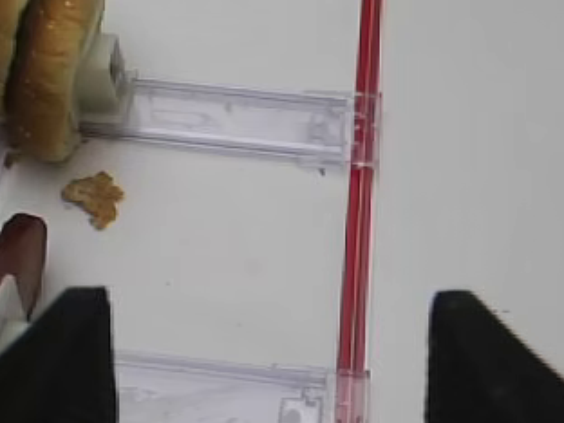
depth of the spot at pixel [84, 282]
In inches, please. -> 14.2 inches
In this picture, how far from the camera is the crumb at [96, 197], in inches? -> 14.9 inches
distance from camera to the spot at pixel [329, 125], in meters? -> 0.402 meters
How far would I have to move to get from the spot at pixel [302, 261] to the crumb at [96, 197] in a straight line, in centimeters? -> 9.2 centimeters
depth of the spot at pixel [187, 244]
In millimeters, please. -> 371 millimeters
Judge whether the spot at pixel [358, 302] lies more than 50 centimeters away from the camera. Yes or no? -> no
